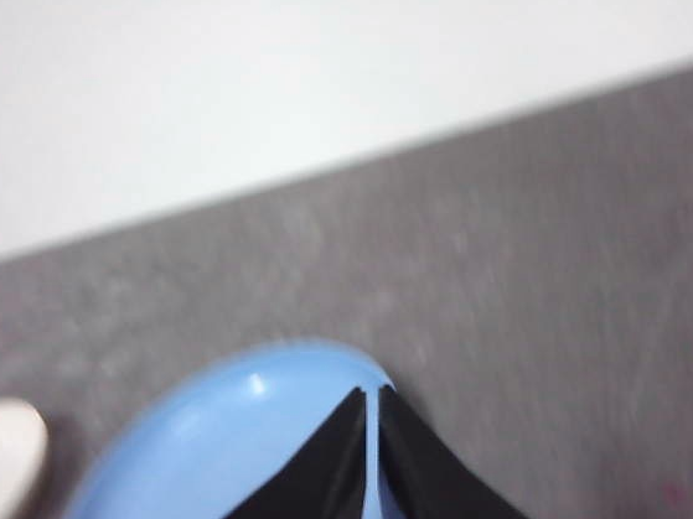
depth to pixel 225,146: 743mm
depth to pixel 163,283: 616mm
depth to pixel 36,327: 628mm
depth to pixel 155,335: 519mm
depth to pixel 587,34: 606mm
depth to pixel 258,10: 644mm
